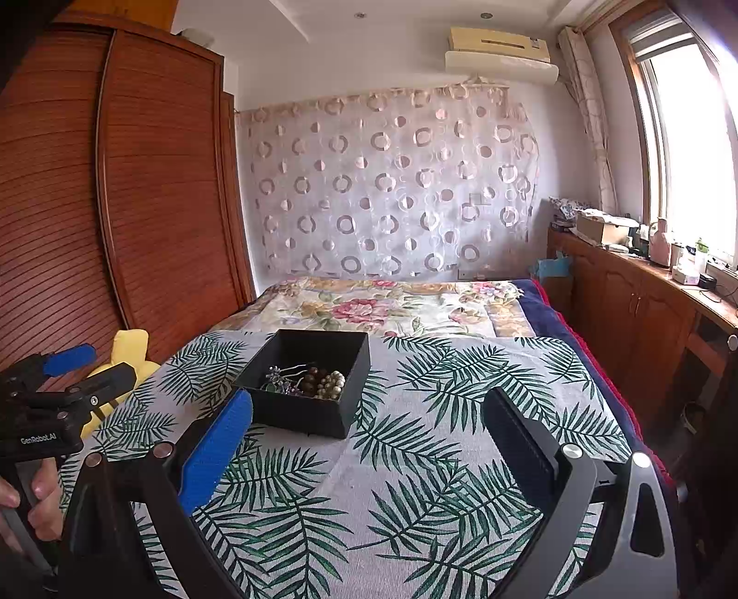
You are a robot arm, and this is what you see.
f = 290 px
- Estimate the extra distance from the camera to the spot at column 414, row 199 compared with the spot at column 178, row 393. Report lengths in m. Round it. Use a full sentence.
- Seen from the camera, the spot at column 414, row 199 lies further off than the spot at column 178, row 393 by about 1.7 m.
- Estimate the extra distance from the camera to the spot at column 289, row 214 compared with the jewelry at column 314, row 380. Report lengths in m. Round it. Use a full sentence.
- Seen from the camera, the spot at column 289, row 214 lies further off than the jewelry at column 314, row 380 by about 1.9 m.
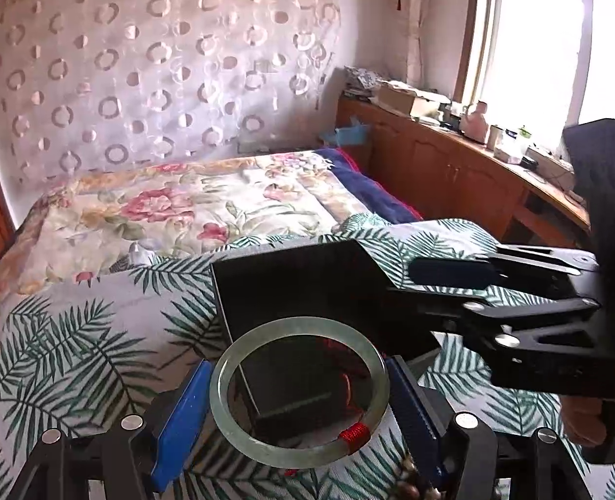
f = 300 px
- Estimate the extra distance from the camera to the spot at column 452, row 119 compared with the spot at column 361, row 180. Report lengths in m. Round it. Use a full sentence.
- Seen from the camera, the spot at column 452, row 119 lies further off than the spot at column 361, row 180 by about 0.3 m.
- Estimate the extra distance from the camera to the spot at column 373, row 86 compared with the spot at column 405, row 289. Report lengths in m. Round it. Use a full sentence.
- Seen from the camera, the spot at column 373, row 86 lies further off than the spot at column 405, row 289 by about 1.7 m.
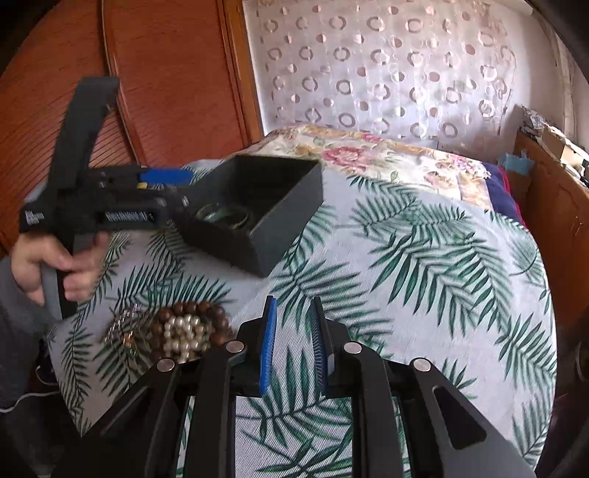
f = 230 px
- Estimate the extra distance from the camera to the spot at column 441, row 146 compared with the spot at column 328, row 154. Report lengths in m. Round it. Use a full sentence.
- Seen from the camera, the spot at column 441, row 146 lies further off than the spot at column 328, row 154 by about 0.5 m.
